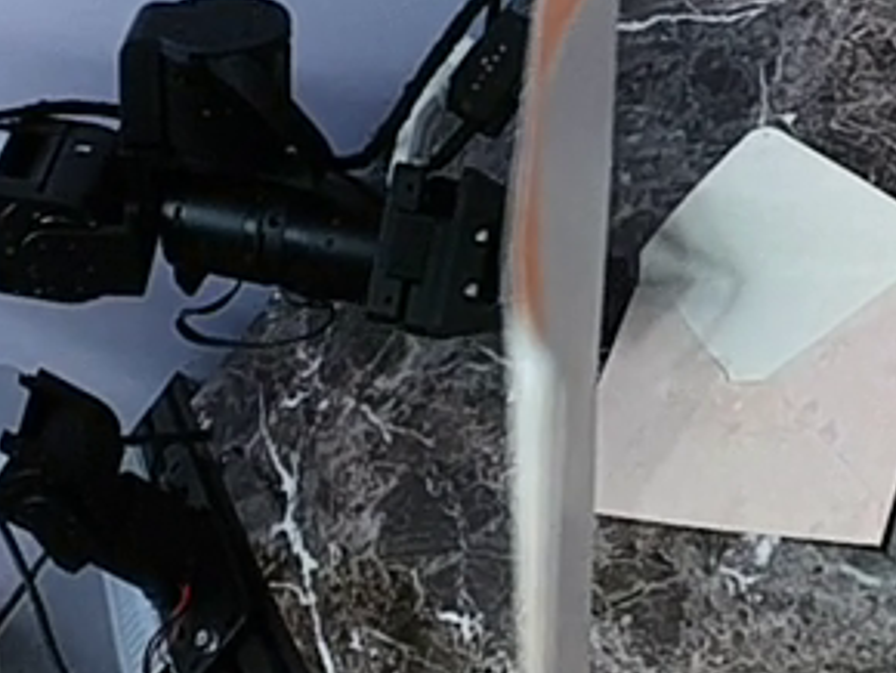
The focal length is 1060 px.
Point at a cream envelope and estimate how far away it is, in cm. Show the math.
Position in the image: (764, 375)
Edge pixels: (726, 528), (819, 157)
Apparent size = sqrt((819 - 726)^2 + (528 - 157)^2) = 382 px
Actual size ≈ 15.2 cm
Distance from the camera = focal length * actual size / apparent size = 1060 * 15.2 / 382 = 42.2 cm
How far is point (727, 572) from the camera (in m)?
0.363
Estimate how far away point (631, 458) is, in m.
0.426
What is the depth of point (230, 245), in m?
0.443
